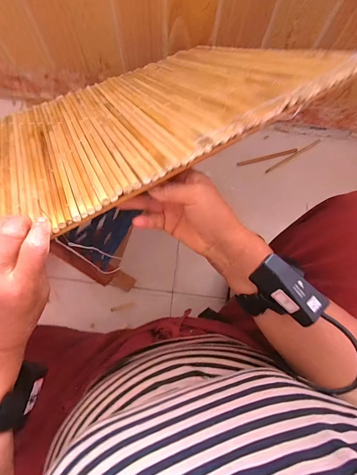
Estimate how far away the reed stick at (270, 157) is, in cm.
83.6
